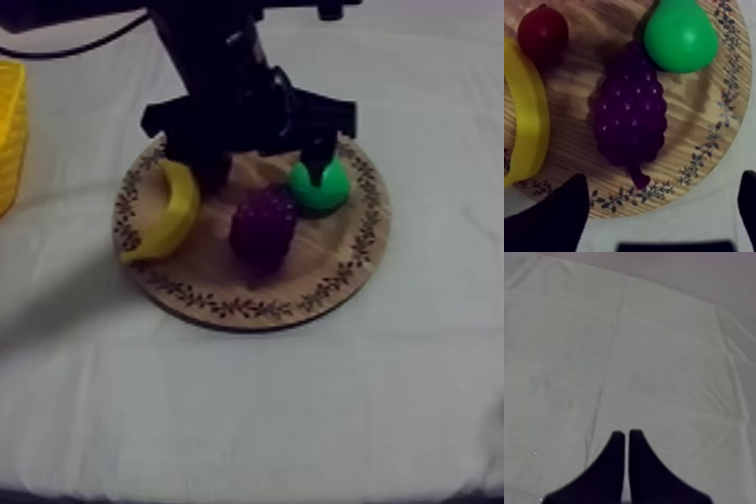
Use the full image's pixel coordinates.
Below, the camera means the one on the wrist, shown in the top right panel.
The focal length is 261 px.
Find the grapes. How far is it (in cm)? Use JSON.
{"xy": [631, 110], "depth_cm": 22.2}
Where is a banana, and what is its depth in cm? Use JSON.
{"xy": [524, 110], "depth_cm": 21.2}
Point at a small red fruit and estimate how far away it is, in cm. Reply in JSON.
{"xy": [541, 34], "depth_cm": 19.7}
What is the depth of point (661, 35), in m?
0.212
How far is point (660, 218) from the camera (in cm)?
30.0
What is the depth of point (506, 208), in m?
0.264
